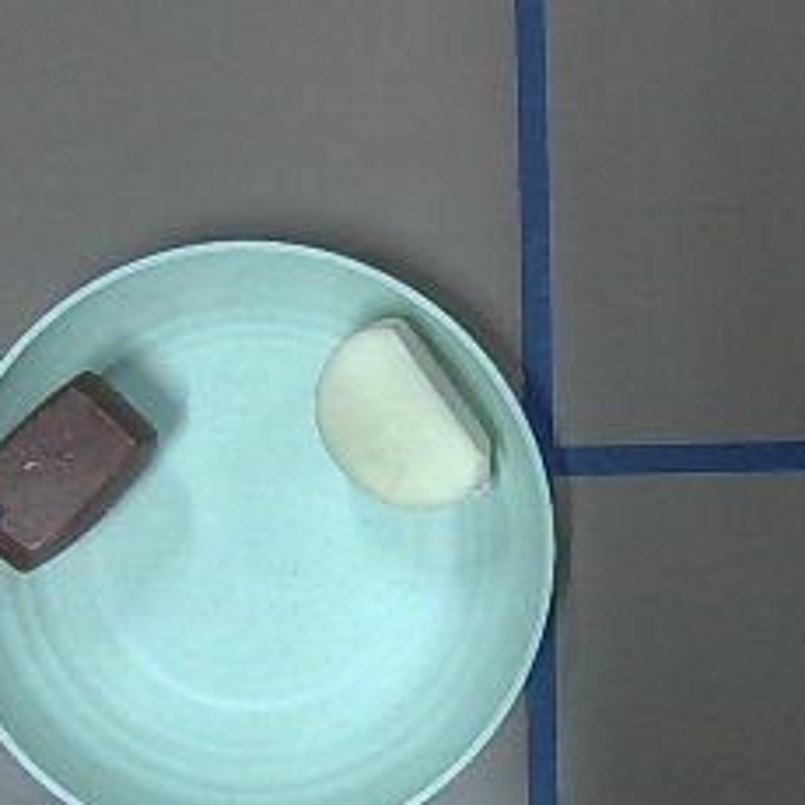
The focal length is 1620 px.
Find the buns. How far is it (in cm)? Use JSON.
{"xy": [400, 421], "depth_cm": 51.0}
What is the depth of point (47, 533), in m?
0.506
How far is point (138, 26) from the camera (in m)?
0.554
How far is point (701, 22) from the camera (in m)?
0.554
